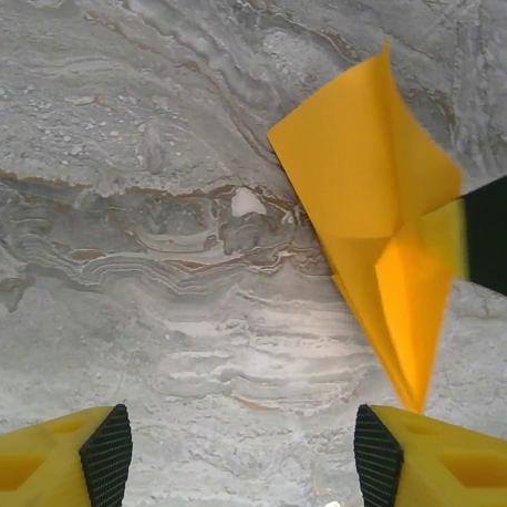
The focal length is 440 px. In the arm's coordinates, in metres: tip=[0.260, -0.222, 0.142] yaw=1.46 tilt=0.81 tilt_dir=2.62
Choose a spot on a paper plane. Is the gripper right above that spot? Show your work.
Paper plane: pixel (375, 199)
Spot straight below the gripper: (141, 408)
Gap right in the picture ≈ 0.118 m
Gap up in the picture ≈ 0.111 m
Picture right, in the arm's axes = (cos(yaw), sin(yaw)) = (cos(1.46), sin(1.46)) = (0.111, 0.994)
Picture up, in the arm's axes = (-sin(yaw), cos(yaw)) = (-0.994, 0.111)
Move = gap right * picture right + gap up * picture up = 0.118 * (0.111, 0.994) + 0.111 * (-0.994, 0.111) = (-0.097, 0.130) m
Goal = tip + move = (0.260, -0.222) + (-0.097, 0.130) = (0.163, -0.092) m
Distance to move = sqrt((-0.097)^2 + 0.130^2) = 0.162 m
Lined up (within 0.02 m)? 0.162 >= 0.02, so no
